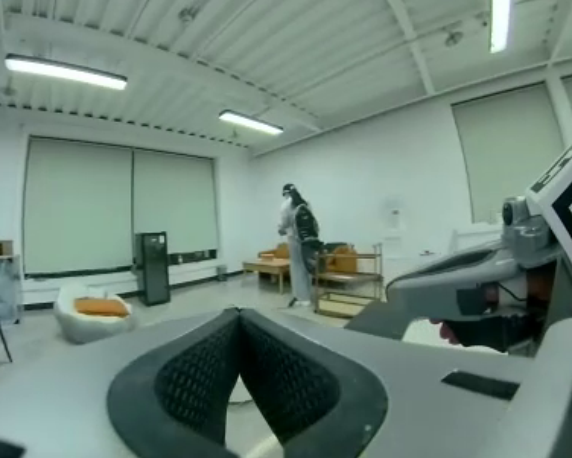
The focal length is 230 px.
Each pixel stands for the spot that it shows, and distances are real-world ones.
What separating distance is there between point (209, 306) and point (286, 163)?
3265mm

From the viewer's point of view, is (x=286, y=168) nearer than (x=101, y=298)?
No

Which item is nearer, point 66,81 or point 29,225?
point 66,81

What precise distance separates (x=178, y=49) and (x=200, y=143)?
265.1 cm

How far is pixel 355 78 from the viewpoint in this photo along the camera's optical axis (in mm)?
2767

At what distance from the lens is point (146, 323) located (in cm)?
233.6

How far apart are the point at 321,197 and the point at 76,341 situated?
167.77 inches

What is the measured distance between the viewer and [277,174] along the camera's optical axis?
16.450ft

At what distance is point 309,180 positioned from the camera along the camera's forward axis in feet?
14.927

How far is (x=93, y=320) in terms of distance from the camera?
1.685 metres

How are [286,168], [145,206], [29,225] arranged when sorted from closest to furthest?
[29,225]
[145,206]
[286,168]

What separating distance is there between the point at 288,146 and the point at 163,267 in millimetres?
3461

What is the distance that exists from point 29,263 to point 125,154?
2415 millimetres

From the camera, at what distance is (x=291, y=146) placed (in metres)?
4.748

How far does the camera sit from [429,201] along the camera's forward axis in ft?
10.878

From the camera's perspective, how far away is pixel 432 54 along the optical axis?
2.215m

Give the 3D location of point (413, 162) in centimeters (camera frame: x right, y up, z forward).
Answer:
(201.1, 98.1, 339.9)

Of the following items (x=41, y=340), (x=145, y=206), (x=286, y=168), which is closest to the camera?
(x=41, y=340)

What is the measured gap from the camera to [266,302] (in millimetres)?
3275

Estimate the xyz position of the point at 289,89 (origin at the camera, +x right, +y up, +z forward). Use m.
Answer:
(0.117, 1.943, 2.892)

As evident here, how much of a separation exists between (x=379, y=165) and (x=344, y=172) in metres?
0.634

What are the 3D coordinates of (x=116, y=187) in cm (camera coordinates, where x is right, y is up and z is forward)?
(-283.0, 64.0, 315.5)

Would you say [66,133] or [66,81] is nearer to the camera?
[66,81]
